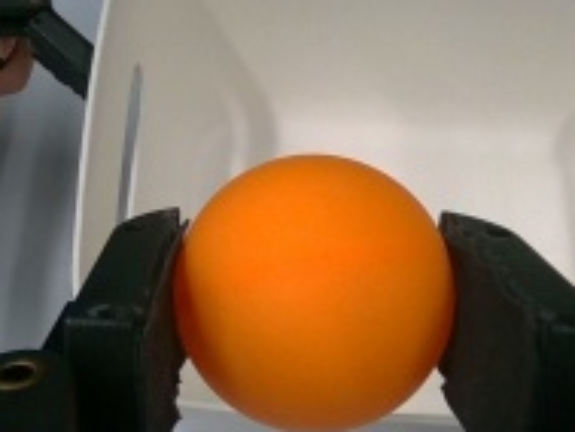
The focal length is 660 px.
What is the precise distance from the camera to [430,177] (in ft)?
1.178

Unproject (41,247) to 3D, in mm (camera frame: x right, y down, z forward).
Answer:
(-125, 16, 326)

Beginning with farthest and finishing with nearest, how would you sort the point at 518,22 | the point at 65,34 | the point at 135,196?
the point at 518,22 > the point at 135,196 > the point at 65,34

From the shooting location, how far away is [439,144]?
1.201ft

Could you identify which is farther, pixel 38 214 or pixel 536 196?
pixel 536 196

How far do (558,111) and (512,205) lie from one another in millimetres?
56

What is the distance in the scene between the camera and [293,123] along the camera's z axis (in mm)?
358

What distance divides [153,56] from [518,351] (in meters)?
0.214

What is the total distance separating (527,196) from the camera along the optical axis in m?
0.360

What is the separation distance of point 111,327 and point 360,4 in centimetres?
25.0

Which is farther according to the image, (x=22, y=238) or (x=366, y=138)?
(x=366, y=138)

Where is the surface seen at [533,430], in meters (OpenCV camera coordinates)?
(0.027, 0.023, 0.074)

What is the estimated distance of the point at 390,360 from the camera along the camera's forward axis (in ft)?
0.275

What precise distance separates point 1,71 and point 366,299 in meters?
0.234

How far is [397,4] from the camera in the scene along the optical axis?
0.952 ft

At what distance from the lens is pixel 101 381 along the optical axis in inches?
2.76

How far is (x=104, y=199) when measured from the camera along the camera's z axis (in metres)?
0.199

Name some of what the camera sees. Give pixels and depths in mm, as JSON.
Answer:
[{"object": "orange ball", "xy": [314, 293], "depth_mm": 82}]
